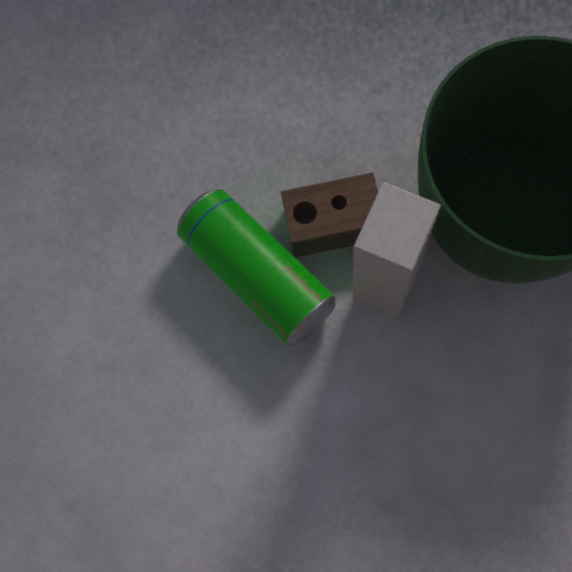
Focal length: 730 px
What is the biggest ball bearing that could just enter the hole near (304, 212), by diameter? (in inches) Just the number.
0.7
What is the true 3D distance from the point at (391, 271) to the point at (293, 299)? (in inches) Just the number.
4.1
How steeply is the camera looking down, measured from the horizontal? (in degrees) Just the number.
75
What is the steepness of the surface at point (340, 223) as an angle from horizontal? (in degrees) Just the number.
0
